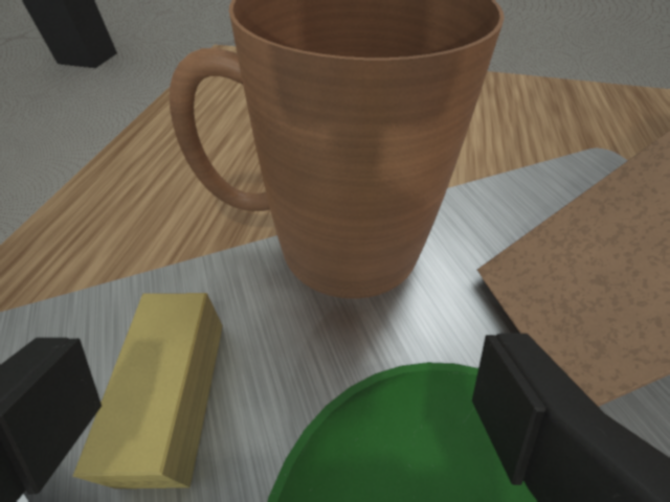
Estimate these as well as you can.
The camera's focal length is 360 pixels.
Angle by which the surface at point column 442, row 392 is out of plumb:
30 deg
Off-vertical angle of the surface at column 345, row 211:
2 deg
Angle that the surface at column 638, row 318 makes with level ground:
47 deg
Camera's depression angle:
50 deg
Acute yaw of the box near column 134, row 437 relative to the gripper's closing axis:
90 deg
